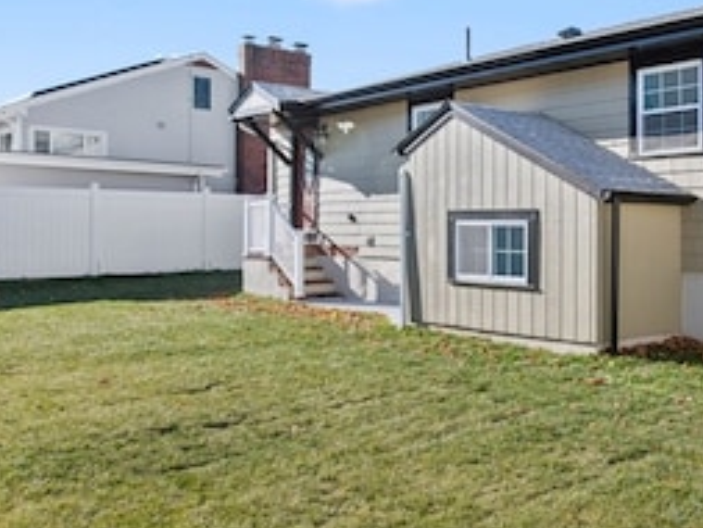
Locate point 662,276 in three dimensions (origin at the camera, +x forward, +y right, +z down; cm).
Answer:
(927, 379, 16)

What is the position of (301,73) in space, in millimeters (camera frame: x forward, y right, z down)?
(25727, -1382, -5943)

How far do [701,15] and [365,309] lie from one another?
6809 millimetres

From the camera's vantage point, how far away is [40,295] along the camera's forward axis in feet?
52.6

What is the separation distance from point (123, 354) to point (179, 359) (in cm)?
77

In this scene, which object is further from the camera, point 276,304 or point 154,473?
point 276,304

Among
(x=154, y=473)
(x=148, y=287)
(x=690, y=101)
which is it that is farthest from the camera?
(x=148, y=287)

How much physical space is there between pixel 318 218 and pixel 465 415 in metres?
9.97

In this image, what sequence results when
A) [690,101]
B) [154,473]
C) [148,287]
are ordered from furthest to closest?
[148,287] → [690,101] → [154,473]

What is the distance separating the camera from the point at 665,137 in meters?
9.80

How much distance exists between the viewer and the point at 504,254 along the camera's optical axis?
9.97 meters

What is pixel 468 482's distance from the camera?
517 cm

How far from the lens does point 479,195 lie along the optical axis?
10150 mm

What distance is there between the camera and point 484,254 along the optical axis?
33.7ft

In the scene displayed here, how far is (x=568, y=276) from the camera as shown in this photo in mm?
9004

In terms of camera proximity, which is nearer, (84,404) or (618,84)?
(84,404)

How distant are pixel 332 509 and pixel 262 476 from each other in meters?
0.78

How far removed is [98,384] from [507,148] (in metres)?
5.12

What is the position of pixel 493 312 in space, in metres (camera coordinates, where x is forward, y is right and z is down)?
(10.01, 1.81, 0.61)

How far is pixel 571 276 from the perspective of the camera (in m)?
8.97

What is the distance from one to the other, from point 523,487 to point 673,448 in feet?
4.50

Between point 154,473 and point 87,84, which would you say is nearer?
point 154,473

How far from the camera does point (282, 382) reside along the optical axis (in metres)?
8.06
